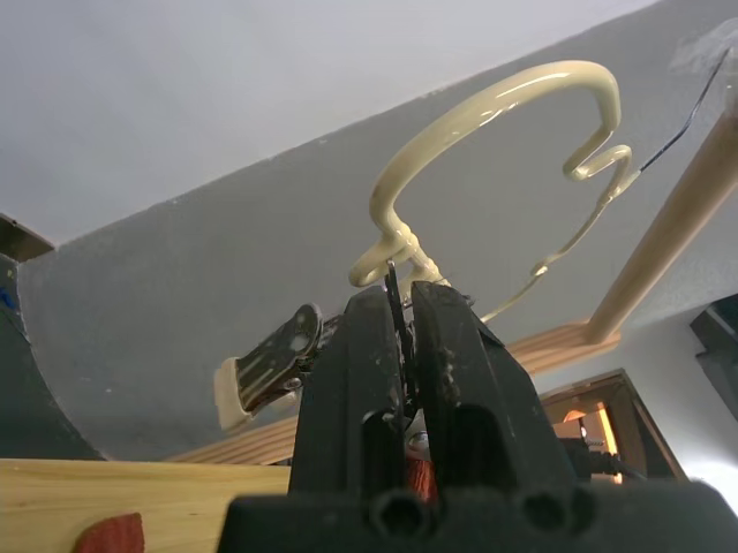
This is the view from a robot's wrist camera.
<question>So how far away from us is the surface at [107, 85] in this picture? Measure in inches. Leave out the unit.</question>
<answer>29.9</answer>
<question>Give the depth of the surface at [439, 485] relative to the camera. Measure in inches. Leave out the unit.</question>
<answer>2.6</answer>
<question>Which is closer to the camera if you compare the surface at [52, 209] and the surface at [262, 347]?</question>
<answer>surface at [262, 347]</answer>
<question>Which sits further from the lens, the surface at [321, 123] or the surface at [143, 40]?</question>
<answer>surface at [321, 123]</answer>
